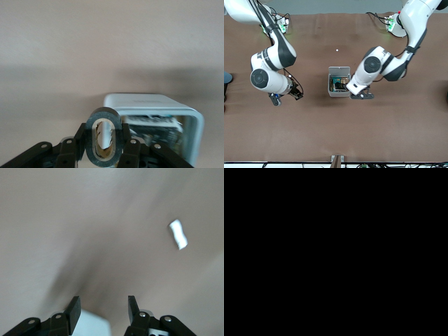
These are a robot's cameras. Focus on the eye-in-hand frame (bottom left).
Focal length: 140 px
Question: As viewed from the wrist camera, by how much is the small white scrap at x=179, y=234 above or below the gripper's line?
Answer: 83 millimeters up

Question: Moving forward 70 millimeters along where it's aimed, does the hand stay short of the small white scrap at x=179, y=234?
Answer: Yes

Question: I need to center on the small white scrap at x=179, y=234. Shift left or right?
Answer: Right

